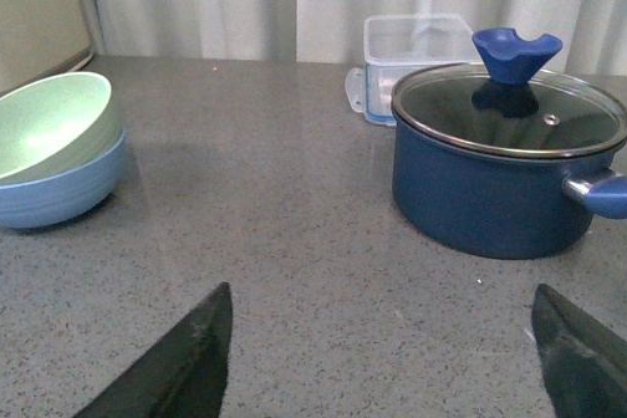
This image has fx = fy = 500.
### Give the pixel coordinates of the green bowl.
(27, 128)

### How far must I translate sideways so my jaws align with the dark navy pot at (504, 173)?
3.8 inches right

